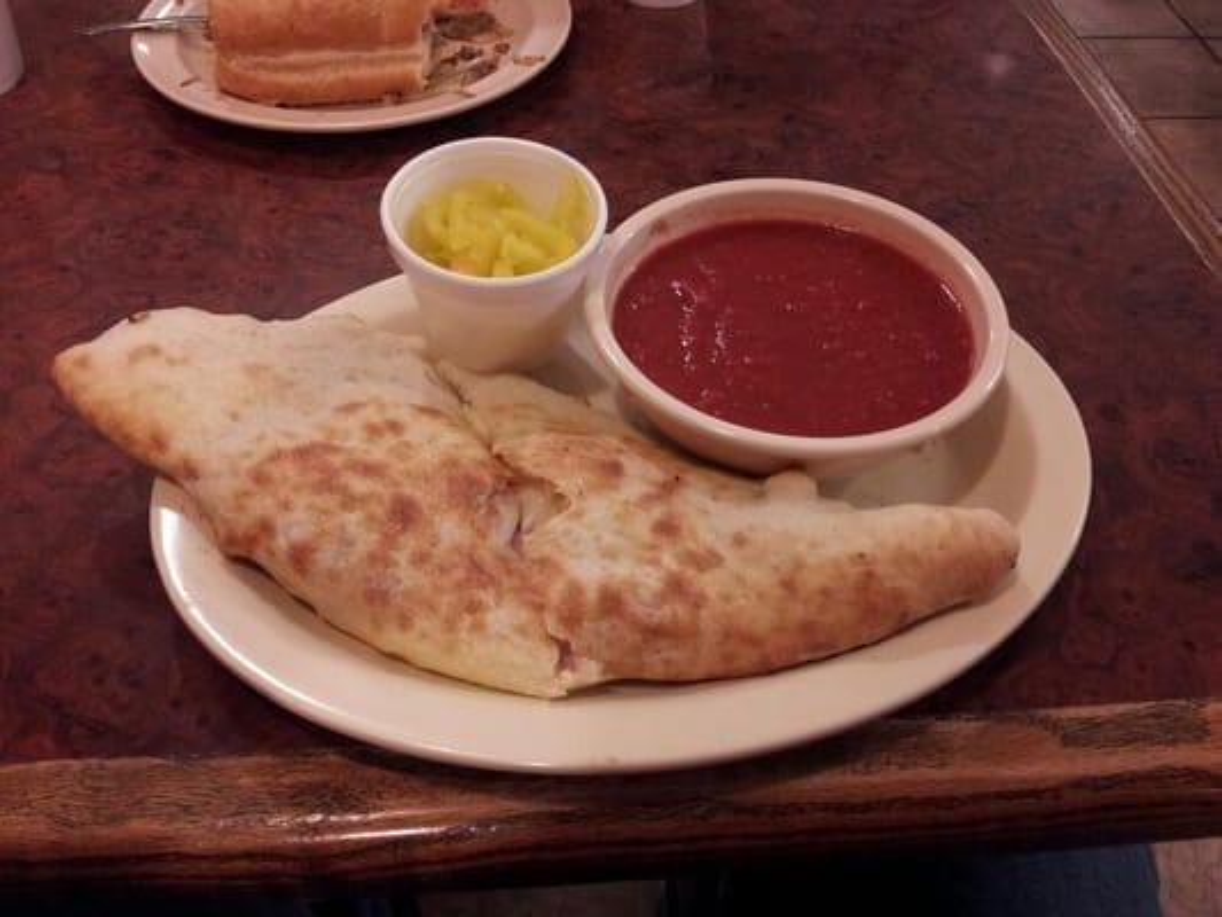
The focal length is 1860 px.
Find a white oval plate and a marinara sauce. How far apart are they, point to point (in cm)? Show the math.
White oval plate: pixel (654, 718), depth ≈ 55.2 cm
Marinara sauce: pixel (796, 326), depth ≈ 64.3 cm
Gap across the image ≈ 13.3 cm
Depth gap = 64.3 - 55.2 = 9.1 cm
Distance = √(gap across the image² + depth gap²) = √(13.3² + 9.1²) = 16.1 cm
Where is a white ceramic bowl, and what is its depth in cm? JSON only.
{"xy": [819, 212], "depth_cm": 68.0}
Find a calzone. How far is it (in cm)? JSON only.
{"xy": [507, 510], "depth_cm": 59.1}
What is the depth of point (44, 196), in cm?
79.3
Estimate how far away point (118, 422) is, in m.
0.595
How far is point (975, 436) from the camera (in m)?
0.654
